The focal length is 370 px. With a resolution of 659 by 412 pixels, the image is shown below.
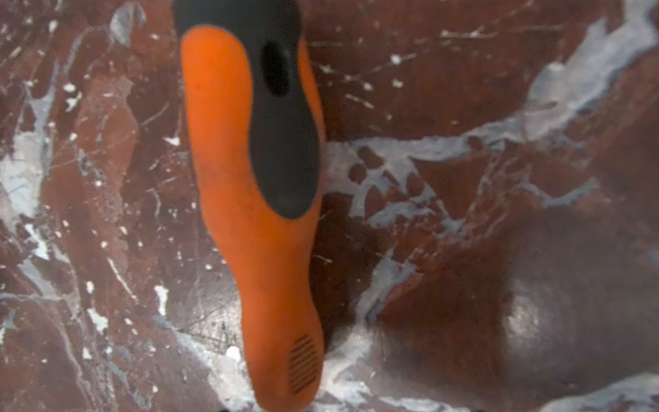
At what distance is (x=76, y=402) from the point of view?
14.3 centimetres

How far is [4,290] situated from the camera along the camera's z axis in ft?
0.453

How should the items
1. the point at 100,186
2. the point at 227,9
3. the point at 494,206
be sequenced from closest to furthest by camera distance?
the point at 227,9, the point at 494,206, the point at 100,186

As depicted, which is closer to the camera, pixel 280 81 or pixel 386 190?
pixel 280 81

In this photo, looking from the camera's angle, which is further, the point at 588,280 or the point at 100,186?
the point at 100,186

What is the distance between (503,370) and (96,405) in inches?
5.74

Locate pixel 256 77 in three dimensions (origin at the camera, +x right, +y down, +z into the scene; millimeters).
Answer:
(-14, -24, 75)

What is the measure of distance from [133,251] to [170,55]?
0.193ft

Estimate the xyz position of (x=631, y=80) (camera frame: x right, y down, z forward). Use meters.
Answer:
(0.069, -0.027, 0.082)

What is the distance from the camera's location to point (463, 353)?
0.343ft

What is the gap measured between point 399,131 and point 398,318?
5.1 cm

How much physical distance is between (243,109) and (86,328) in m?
0.108

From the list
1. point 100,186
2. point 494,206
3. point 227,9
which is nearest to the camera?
point 227,9

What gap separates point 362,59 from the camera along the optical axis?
0.310ft

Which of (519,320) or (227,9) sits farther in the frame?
(519,320)

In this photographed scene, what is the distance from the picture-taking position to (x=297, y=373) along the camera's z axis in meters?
0.097

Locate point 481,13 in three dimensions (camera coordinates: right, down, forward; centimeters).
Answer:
(3.6, -4.2, 8.6)

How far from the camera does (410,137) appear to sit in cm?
9.6

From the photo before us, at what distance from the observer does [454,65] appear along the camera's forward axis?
0.295 ft

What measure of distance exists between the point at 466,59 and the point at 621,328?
78 mm

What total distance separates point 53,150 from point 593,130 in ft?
0.505

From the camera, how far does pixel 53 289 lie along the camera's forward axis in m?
0.133

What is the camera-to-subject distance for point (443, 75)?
3.57 inches
